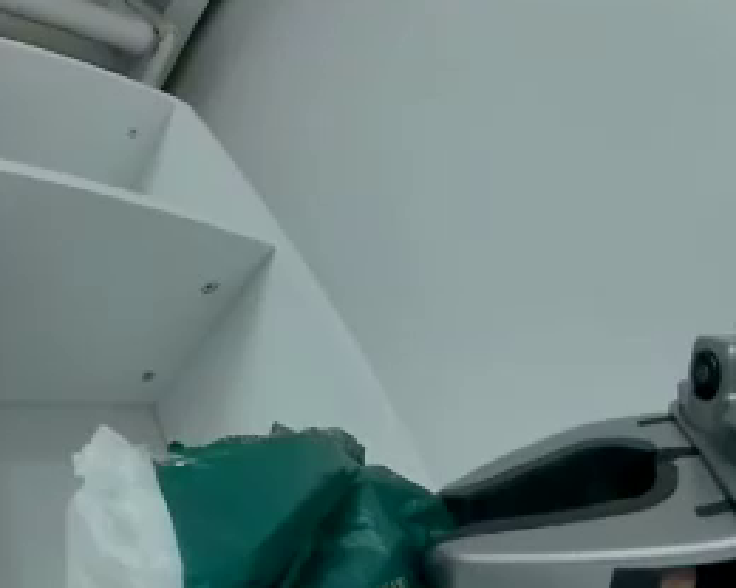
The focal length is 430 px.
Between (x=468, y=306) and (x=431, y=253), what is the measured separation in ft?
0.325

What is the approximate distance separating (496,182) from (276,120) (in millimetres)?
500

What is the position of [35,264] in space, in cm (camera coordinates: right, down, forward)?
(-21.1, -3.3, 22.9)

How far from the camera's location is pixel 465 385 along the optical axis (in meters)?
0.599

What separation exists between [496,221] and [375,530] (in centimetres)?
54.5

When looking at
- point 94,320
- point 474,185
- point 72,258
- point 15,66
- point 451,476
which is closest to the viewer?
point 72,258

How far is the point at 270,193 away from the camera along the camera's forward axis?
0.883 m

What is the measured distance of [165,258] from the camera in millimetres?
297

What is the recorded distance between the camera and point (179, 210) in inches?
11.30

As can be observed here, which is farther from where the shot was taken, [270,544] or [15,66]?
[15,66]

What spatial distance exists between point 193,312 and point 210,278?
0.038 m

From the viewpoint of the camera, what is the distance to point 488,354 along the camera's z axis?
59.3 cm

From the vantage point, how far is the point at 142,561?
7.7cm

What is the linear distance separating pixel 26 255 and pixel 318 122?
0.700 metres

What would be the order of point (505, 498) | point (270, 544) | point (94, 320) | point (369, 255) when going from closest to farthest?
point (270, 544) < point (505, 498) < point (94, 320) < point (369, 255)

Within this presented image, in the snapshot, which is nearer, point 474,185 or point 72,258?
point 72,258

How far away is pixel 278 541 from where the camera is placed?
0.099 m

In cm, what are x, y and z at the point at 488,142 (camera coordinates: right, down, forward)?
(17.4, -21.4, 65.1)

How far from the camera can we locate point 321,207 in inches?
31.60

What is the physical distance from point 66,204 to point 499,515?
0.283m

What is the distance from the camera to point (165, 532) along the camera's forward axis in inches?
3.29

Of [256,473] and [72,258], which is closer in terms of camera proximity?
[256,473]

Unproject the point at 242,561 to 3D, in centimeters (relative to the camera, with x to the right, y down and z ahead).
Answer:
(-2.7, 6.5, 8.8)
